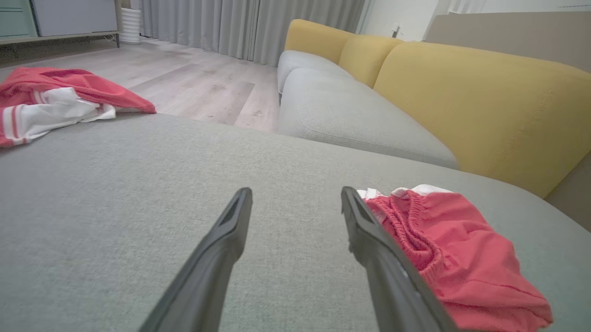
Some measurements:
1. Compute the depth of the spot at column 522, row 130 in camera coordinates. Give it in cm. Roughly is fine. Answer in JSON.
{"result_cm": 61}
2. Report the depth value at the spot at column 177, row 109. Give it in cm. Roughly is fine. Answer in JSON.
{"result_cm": 133}
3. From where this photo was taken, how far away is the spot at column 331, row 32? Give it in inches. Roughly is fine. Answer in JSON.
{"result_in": 99}
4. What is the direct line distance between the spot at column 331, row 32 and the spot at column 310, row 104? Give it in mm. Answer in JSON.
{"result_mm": 2261}
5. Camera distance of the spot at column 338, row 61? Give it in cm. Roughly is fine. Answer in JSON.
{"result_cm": 261}
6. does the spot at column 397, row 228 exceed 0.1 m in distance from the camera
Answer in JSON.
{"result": true}
